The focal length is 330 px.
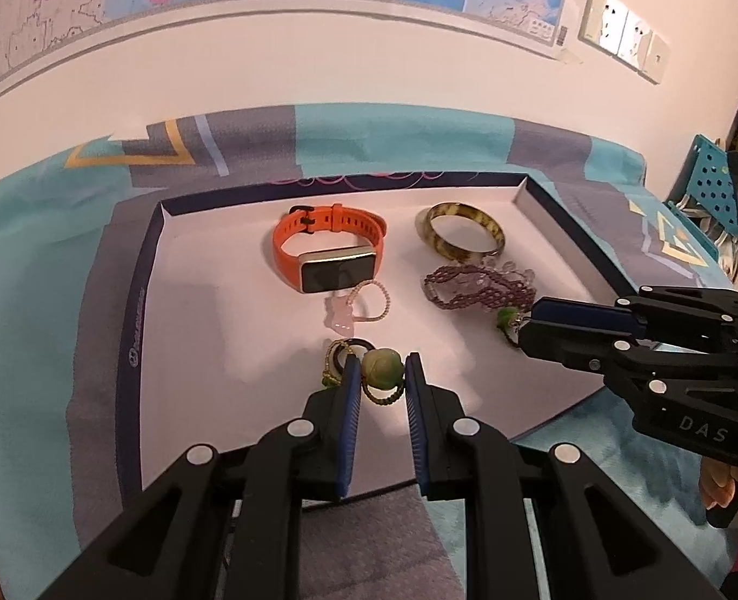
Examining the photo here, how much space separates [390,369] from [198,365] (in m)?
0.095

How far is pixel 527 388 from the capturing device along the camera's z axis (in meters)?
0.161

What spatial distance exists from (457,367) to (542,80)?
374 millimetres

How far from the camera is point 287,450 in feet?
0.236

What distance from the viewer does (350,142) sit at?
29.5 cm

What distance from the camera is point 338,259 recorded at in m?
0.170

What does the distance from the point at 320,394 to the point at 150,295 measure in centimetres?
12.0

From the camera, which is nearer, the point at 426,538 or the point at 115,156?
the point at 426,538

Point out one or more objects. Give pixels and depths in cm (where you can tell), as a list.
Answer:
- pink bead bracelet [361,303]
- purple beaded bracelet [478,290]
- orange smartwatch [323,250]
- green bead pendant [381,368]: 12.5 cm
- tortoiseshell bangle [460,231]
- blue pegboard [707,174]

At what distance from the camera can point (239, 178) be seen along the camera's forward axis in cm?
27.1

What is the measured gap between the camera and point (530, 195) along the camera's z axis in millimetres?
260

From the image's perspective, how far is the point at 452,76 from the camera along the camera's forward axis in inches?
11.21

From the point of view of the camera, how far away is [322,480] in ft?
0.221

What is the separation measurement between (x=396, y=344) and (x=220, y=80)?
269 millimetres

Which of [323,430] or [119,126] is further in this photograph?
[119,126]

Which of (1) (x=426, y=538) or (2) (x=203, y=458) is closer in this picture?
(2) (x=203, y=458)

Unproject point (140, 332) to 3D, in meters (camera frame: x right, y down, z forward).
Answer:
(-0.110, 0.017, 0.133)

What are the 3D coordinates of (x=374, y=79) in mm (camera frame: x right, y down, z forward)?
(4, -213, 272)
